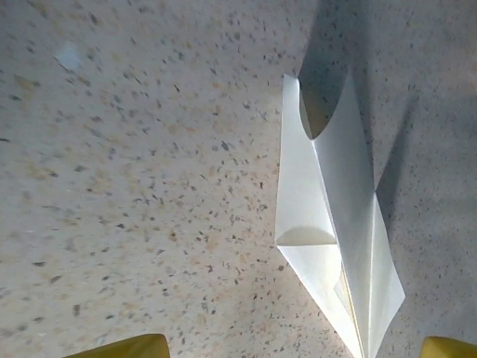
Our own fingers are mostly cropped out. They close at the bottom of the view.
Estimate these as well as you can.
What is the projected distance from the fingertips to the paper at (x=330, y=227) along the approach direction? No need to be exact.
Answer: 14 centimetres
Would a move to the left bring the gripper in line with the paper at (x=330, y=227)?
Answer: nope
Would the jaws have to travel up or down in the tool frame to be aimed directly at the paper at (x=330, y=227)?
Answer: down
